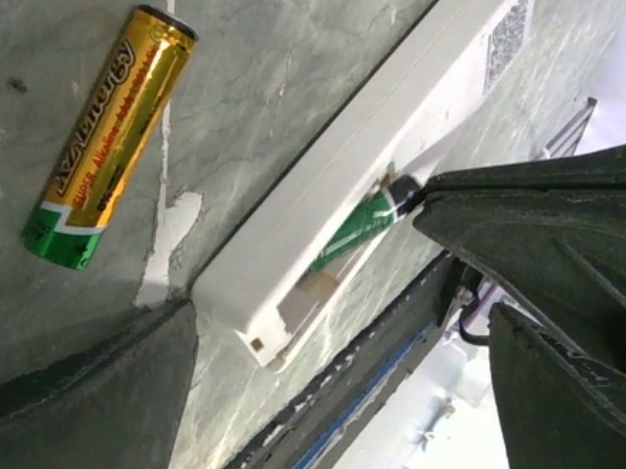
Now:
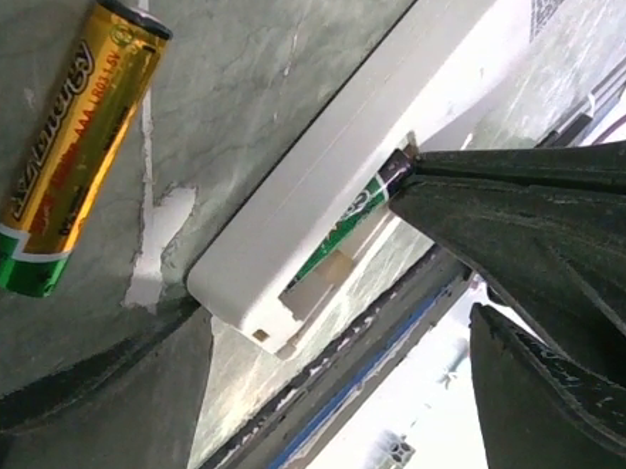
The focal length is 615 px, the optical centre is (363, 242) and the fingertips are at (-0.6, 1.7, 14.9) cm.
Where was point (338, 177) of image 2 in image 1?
[334, 196]
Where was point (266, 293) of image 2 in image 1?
[270, 298]
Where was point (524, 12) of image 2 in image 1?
[480, 67]
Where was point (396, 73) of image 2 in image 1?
[383, 106]
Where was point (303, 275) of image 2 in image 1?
[295, 287]
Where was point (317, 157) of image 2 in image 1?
[315, 176]
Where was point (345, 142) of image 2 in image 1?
[340, 166]
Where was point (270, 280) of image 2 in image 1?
[270, 282]
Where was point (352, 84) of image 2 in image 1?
[346, 112]
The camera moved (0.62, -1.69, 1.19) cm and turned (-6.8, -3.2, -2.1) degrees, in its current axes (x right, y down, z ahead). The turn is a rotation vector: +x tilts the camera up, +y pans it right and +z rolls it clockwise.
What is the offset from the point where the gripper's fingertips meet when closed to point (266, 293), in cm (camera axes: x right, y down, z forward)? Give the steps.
Match in image 1: (270, 298)
Lens distortion: small
Without the rotation = (270, 298) rotated by (6.8, 3.2, 2.1) degrees = (305, 222)
Parallax in y = 222 - 293 = -71 px
Pixels from centre = 222 - 242 = -20 px
Depth = (focal length * move down - pixels from centre * move ahead) / parallax = (615 * (-1.69) - (-20) * 1.19) / (-71) = (-1039.35 - (-23.8)) / (-71) = -1015.55 / (-71) = 14.3 cm
Right of the camera = (x - centre x) * depth / focal length = (266 - 363) * 14.3 / 615 = -2.3 cm
Down from the camera = (y - centre y) * depth / focal length = (293 - 242) * 14.3 / 615 = 1.2 cm
Offset = (right, down, depth) - fingertips = (-2.3, 1.2, 14.3) - (-0.6, 1.7, 14.9) = (-1.7, -0.5, -0.6) cm
Between the fingers? yes
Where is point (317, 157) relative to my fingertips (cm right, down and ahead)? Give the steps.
Match in image 1: (315, 176)
Lens distortion: small
Without the rotation = (315, 176) rotated by (6.8, 3.2, 2.1) degrees = (353, 100)
Parallax in y = 100 - 157 = -57 px
Pixels from centre = 100 - 242 = -142 px
Depth = (focal length * move down - pixels from centre * move ahead) / parallax = (615 * (-1.69) - (-142) * 1.19) / (-57) = (-1039.35 - (-168.98)) / (-57) = -870.37 / (-57) = 15.3 cm
Right of the camera = (x - centre x) * depth / focal length = (317 - 363) * 15.3 / 615 = -1.1 cm
Down from the camera = (y - centre y) * depth / focal length = (157 - 242) * 15.3 / 615 = -2.1 cm
Offset = (right, down, depth) - fingertips = (-1.1, -2.1, 15.3) - (-0.6, 1.7, 14.9) = (-0.5, -3.8, 0.4) cm
Between the fingers? no
